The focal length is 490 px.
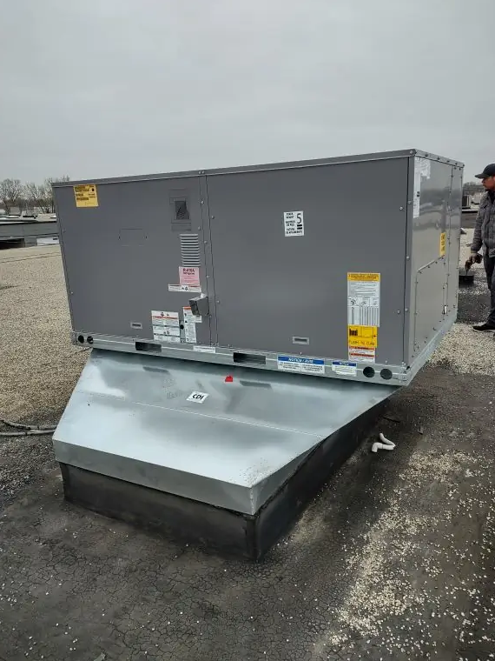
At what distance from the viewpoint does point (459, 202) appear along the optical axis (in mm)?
3474

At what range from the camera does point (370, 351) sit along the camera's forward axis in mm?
2514

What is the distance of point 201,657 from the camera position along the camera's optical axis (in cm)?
185

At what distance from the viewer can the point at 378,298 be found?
241cm

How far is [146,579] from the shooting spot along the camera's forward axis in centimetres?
226

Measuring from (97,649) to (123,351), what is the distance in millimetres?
1803

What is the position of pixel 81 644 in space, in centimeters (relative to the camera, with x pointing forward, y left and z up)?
(193, 66, -124)

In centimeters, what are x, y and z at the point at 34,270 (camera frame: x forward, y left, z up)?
(1381, 605, 171)

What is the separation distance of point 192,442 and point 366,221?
1.41 meters

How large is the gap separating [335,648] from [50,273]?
12.8 meters

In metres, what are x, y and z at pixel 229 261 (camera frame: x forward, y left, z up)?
(2.74, 0.10, 0.39)

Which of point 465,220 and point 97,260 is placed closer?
point 97,260

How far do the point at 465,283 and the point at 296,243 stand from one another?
7.42m

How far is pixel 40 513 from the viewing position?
2800mm

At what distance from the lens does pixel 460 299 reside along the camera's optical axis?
25.5 ft

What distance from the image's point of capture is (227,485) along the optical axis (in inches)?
87.7

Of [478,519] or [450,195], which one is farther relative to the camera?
[450,195]

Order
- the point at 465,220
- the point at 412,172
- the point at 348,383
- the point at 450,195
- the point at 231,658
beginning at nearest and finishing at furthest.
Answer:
the point at 231,658
the point at 412,172
the point at 348,383
the point at 450,195
the point at 465,220

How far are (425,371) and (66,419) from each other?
3.39 meters

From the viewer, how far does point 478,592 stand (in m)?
2.08

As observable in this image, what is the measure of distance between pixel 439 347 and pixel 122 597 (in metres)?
4.39

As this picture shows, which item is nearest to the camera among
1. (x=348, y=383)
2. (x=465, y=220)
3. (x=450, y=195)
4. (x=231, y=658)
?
(x=231, y=658)

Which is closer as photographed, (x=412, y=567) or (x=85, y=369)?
(x=412, y=567)
